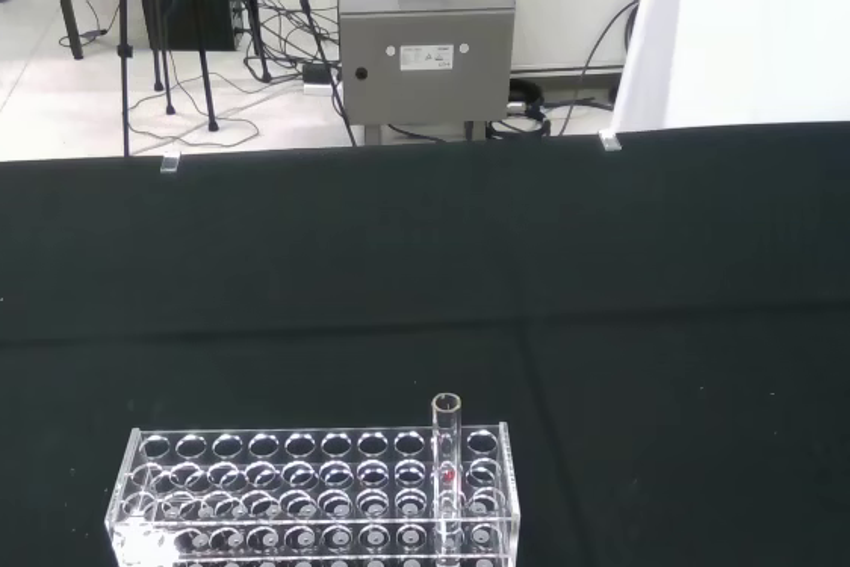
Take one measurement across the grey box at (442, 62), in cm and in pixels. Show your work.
Real size ≈ 36.0 cm
Endpoints: (342, 62), (510, 62)
Size in pixels = 510 - 342 = 168 px
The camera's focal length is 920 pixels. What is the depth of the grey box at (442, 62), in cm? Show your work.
Depth = focal length × real size / size in pixels = 920 × 36.0 / 168 = 197.1 cm
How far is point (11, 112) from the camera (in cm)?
265.7
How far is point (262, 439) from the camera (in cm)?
62.8
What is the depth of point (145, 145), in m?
2.444
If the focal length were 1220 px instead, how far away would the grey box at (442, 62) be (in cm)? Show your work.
Depth = focal length × real size / size in pixels = 1220 × 36.0 / 168 = 261.4 cm
